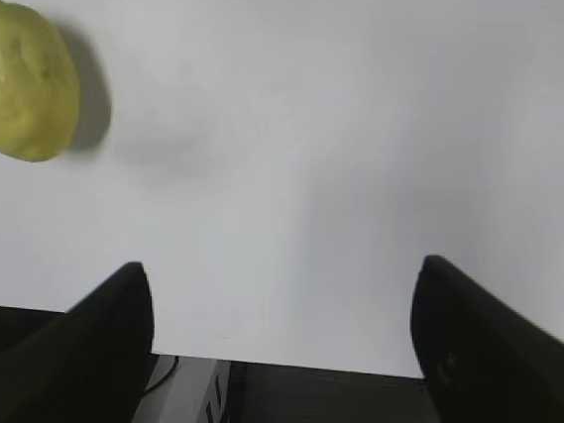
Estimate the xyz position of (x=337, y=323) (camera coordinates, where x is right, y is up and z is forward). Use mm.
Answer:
(40, -81, 356)

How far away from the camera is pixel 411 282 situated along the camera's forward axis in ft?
1.13

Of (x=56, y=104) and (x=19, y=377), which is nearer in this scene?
(x=19, y=377)

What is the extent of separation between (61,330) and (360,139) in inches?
10.21

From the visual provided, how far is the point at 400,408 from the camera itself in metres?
1.25

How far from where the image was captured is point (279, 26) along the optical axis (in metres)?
0.30

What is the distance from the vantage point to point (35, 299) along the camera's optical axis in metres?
0.36

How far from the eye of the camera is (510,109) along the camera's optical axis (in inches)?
12.25

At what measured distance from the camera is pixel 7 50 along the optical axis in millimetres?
252

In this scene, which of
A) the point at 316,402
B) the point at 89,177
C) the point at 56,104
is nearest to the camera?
the point at 56,104

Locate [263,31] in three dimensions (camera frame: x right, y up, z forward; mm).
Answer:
(-12, 114, 306)

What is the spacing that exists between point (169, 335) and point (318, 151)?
6.88 inches

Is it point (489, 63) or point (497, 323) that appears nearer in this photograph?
point (497, 323)

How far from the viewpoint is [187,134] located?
0.33 m

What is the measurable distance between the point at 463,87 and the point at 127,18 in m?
0.22

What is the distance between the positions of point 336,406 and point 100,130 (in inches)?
43.83

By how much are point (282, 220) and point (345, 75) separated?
106 millimetres

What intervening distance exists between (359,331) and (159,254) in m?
0.15

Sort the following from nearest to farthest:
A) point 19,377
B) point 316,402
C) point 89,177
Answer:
1. point 19,377
2. point 89,177
3. point 316,402

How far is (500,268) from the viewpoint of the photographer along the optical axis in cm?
33.9

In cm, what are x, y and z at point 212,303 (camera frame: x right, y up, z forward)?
(-5.0, -6.7, 35.6)

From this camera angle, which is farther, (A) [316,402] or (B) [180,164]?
(A) [316,402]

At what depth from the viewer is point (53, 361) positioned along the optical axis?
7.8cm
